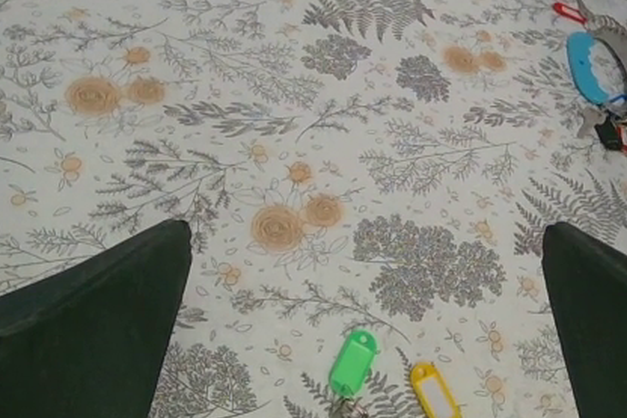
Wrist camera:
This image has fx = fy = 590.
Question: If I flick the yellow tag seen at (x=436, y=397) sideways toward whichever left-or-right border of the image is closest, does it go right or left?
Answer: right

Question: If you stood behind the camera looking the way it points, which hand would be on the side of the yellow tag seen at (x=436, y=397): right or left?
Answer: right

